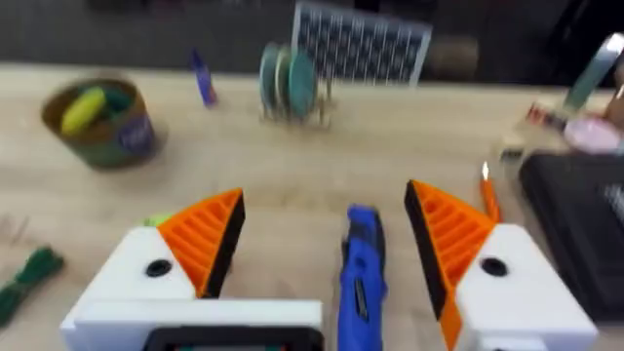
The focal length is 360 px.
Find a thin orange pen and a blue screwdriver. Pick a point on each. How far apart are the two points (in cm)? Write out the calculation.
Thin orange pen: pixel (487, 190), depth ~ 52.8 cm
Blue screwdriver: pixel (363, 263), depth ~ 42.6 cm
Difference in the image plane ~ 21.5 cm
Depth difference = 52.8 - 42.6 = 10.2 cm
Distance = sqrt(difference in the image plane**2 + depth difference**2) = sqrt(21.5**2 + 10.2**2) = 23.8 cm
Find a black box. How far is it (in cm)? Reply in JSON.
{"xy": [580, 224], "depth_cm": 43.4}
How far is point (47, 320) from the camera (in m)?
0.427
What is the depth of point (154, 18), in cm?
279.2
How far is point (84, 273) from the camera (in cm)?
46.3
